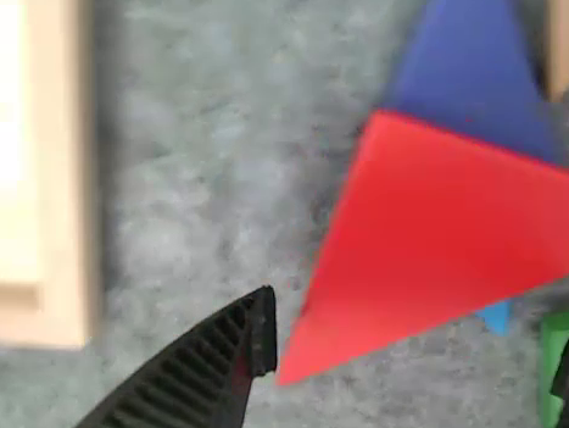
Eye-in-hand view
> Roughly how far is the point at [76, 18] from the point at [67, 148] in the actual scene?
2.6 cm
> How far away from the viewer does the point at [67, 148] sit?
12.0 cm
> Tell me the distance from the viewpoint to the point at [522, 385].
14.1 cm
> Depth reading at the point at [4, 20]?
11.7 cm
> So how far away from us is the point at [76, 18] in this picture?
11.2 cm
